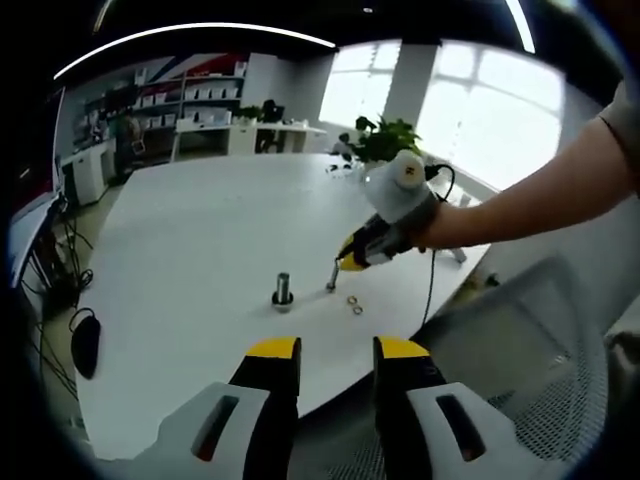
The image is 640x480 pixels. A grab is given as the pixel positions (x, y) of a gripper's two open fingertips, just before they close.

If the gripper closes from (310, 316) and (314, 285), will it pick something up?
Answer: No

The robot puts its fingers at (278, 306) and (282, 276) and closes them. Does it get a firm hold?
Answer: Yes

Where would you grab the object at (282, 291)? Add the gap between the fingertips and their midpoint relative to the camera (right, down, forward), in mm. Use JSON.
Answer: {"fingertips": [[270, 290], [295, 292]], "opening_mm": 39, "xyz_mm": [-77, 73, 312]}

